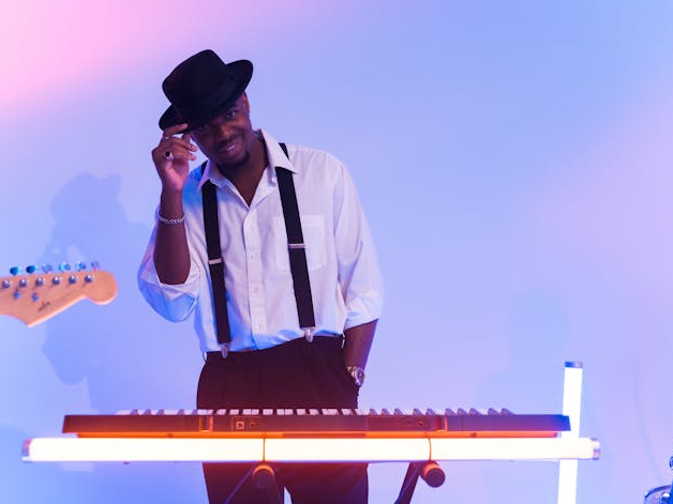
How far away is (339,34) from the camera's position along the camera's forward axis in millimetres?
3818

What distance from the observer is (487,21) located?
3915mm

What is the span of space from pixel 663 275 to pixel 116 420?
2.99 m

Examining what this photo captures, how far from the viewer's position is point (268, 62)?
3.76 meters

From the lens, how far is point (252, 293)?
103 inches

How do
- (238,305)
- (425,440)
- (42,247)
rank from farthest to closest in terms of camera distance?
(42,247)
(238,305)
(425,440)

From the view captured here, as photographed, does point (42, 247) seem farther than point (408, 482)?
Yes

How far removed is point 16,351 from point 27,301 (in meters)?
1.55

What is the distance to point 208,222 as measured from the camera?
2.67m

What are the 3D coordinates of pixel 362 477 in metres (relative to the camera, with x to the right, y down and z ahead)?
(0.08, 0.68, 2.54)

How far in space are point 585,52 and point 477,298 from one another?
1275 millimetres

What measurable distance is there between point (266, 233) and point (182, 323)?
4.05 ft

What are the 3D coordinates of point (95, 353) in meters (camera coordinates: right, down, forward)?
(-1.04, 0.44, 3.64)

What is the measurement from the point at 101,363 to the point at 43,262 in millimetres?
498

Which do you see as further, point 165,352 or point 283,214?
point 165,352

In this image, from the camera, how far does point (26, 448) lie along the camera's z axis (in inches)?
71.2

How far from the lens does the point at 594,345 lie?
3.99m

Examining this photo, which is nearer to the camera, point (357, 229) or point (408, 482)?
point (408, 482)

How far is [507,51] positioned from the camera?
155 inches

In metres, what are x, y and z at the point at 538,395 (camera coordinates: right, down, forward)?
(0.95, 0.68, 3.96)

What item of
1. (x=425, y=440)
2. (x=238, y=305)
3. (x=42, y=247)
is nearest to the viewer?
(x=425, y=440)

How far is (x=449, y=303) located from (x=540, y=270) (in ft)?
1.54

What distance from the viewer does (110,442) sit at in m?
1.85
